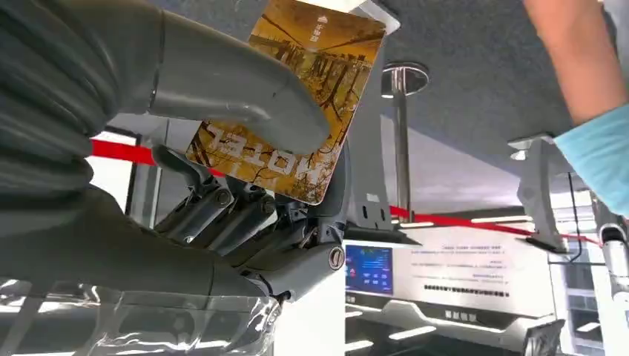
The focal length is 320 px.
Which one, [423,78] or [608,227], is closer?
[608,227]

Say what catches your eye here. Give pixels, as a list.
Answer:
- card (341, 85)

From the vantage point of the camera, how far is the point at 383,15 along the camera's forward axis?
4.652 ft

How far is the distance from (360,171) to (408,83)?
1035 mm

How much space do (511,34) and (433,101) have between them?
0.72 meters

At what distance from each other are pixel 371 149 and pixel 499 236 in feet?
19.79

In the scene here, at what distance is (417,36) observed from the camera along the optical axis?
1606 millimetres

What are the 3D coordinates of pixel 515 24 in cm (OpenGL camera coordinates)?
(94.7, 74.0, -150.1)

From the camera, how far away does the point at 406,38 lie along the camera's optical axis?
63.60 inches

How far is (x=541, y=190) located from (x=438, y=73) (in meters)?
1.61

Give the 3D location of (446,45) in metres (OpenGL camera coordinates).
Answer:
(0.688, 0.707, -1.669)

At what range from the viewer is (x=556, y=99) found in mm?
2162

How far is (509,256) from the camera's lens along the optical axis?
604.4 cm

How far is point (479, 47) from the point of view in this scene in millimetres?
1672

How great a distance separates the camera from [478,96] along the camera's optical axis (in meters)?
2.17

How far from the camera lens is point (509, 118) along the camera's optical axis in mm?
2467
